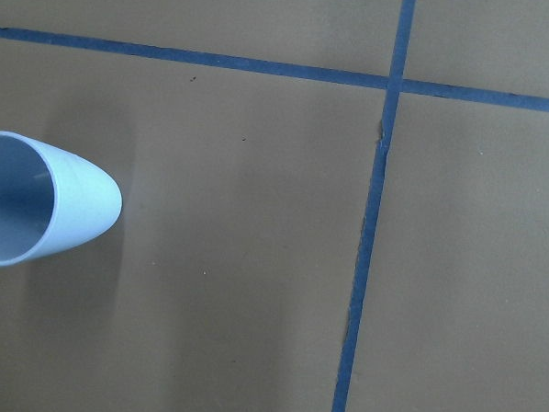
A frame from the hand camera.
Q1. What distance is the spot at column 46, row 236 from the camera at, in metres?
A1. Estimated at 0.246 m.

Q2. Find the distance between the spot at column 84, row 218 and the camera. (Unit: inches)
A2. It's 11.0 in away.

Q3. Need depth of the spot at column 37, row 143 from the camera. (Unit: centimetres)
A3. Roughly 25.0 cm.

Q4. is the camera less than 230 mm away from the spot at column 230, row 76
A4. no

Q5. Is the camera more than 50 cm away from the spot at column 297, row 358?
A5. no

